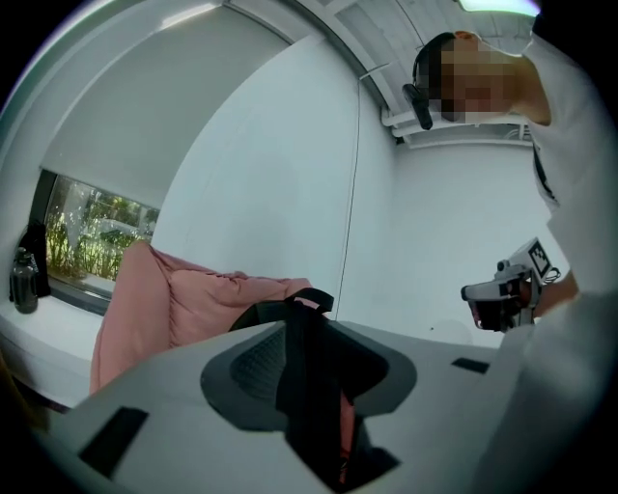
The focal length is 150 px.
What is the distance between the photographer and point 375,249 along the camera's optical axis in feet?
3.69

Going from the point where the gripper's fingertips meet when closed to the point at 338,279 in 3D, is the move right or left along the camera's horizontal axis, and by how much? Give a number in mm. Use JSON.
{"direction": "right", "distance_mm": 171}

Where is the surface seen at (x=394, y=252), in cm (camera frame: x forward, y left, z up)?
(124.6, -81.3, -3.8)

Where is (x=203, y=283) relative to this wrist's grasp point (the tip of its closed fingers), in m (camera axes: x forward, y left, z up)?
(0.215, 0.277, -0.037)

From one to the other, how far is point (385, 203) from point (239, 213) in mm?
1256

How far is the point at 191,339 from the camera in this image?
0.26 metres

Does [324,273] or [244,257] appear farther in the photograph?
[324,273]

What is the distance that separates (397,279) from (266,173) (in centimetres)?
129.6

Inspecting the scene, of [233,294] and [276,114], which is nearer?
[233,294]

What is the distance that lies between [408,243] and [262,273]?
4.201 feet

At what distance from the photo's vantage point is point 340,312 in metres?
0.87

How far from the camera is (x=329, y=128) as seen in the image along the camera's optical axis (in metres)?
0.67

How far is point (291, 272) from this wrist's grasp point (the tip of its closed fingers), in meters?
0.50

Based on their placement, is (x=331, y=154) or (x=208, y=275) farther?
(x=331, y=154)

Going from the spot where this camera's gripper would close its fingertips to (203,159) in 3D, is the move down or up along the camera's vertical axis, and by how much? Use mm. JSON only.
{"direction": "up", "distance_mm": 310}

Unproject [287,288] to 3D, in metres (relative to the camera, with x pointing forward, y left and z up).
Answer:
(0.550, 0.078, -0.154)

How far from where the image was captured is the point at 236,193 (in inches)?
16.80

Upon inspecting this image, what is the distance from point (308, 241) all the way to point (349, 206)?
1.205ft

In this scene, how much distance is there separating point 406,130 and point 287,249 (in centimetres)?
175.0

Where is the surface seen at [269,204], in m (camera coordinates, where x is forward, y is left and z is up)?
(0.511, 0.137, 0.162)

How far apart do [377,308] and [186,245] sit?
1.43 meters

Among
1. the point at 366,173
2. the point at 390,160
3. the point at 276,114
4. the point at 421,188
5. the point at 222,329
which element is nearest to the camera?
the point at 222,329

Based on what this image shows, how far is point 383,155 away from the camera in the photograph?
1.17 metres

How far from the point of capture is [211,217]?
1.271 feet

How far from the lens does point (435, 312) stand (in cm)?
88.3

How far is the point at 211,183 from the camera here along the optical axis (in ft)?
1.22

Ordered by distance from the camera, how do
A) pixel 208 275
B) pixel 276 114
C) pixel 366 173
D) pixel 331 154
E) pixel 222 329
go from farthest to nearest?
pixel 366 173
pixel 331 154
pixel 276 114
pixel 208 275
pixel 222 329
